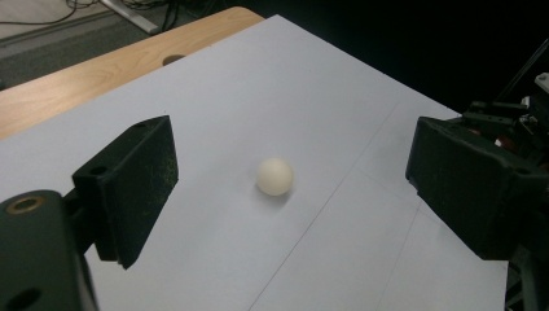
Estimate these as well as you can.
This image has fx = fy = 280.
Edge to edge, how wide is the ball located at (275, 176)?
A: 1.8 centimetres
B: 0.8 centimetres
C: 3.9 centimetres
C: 3.9 centimetres
